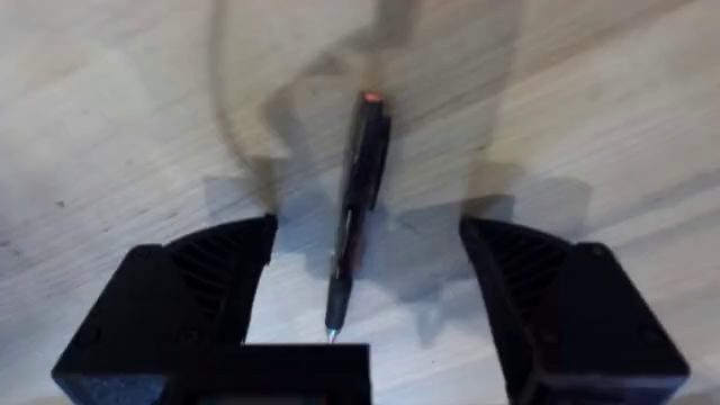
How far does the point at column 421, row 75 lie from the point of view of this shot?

Seen from the camera, the point at column 421, row 75 lies at a depth of 18.2 cm.

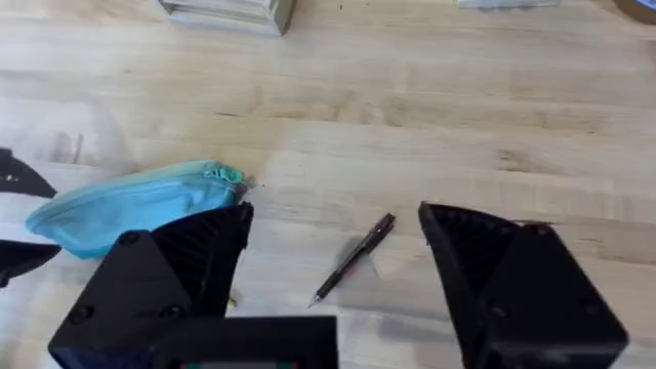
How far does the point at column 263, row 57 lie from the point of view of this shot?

Seen from the camera, the point at column 263, row 57 lies at a depth of 53.2 cm.

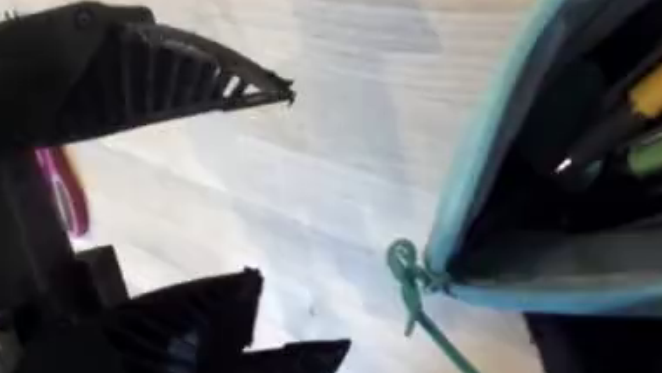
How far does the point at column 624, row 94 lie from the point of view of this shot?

Seen from the camera, the point at column 624, row 94 lies at a depth of 19.5 cm.

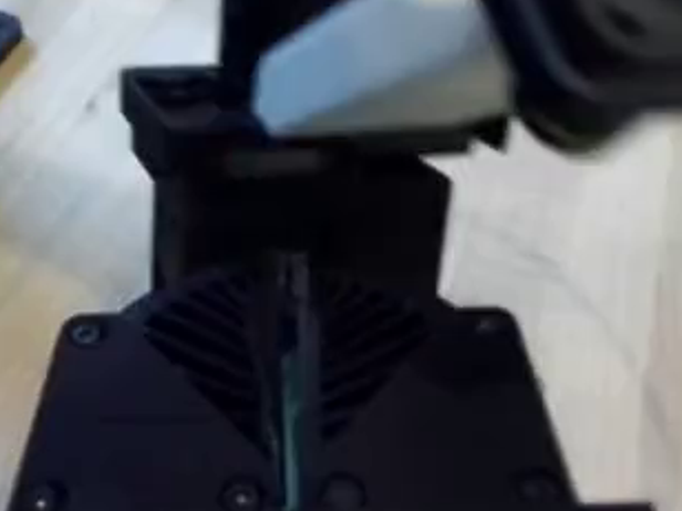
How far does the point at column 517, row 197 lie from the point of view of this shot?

Seen from the camera, the point at column 517, row 197 lies at a depth of 45.3 cm.

